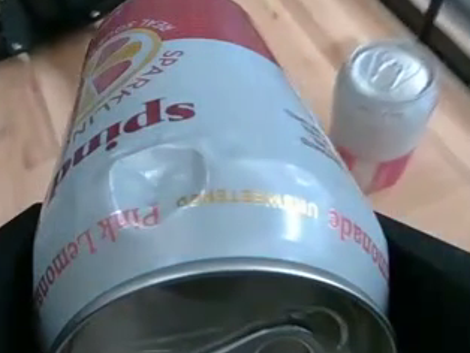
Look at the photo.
I'm about to grab the can near (x=385, y=87). How wide is it?
Options: 8.6 centimeters | 6.0 centimeters
6.0 centimeters
Estimate the camera's range to the can near (x=385, y=87).
Options: 17.8 centimeters | 30.9 centimeters | 10.3 centimeters
30.9 centimeters
